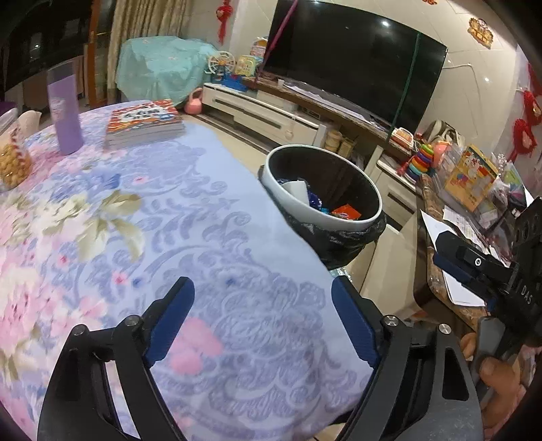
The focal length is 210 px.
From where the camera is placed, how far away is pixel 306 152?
0.374m

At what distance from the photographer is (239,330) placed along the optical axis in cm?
16.2

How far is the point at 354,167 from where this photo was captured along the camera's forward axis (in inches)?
14.20

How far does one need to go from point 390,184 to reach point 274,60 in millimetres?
1164

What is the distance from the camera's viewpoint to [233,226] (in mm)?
234

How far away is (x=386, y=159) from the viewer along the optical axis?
3.322 ft

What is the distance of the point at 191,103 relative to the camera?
1.592m

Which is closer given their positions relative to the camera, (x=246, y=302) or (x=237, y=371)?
(x=237, y=371)

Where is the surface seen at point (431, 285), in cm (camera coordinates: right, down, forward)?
(32.5, 11.8, 28.7)

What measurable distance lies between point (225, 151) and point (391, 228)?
92.4 centimetres

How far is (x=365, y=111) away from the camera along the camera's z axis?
1.051 m

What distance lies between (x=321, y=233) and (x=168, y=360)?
208 mm

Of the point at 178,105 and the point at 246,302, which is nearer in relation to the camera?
the point at 246,302

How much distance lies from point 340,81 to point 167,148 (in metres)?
1.245

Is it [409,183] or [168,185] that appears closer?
[168,185]

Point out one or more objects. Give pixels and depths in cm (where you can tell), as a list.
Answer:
- floral tablecloth (190, 210): 23.7 cm
- cluttered side counter (474, 190)
- snack jar (12, 163)
- TV cabinet (271, 117): 128.6 cm
- purple bottle (66, 112)
- white-rimmed trash bin (356, 222): 24.5 cm

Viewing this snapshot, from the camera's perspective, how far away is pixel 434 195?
546 millimetres

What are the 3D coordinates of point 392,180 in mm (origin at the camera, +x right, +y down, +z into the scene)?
(723, -232, 973)
